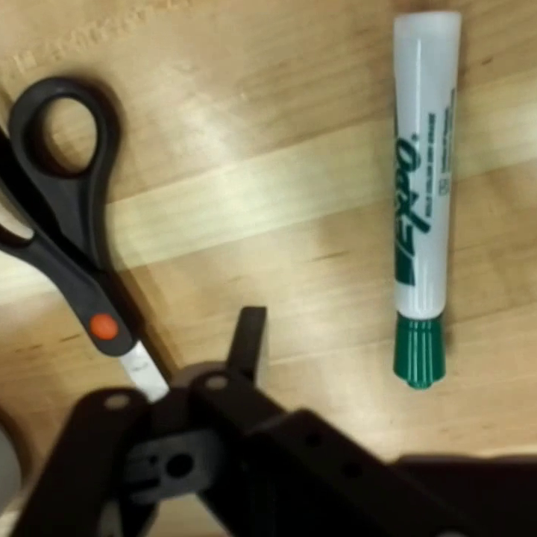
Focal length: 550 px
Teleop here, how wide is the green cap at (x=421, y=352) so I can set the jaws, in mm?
17 millimeters

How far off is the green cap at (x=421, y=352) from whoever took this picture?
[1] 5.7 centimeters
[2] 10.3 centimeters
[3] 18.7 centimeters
[3]

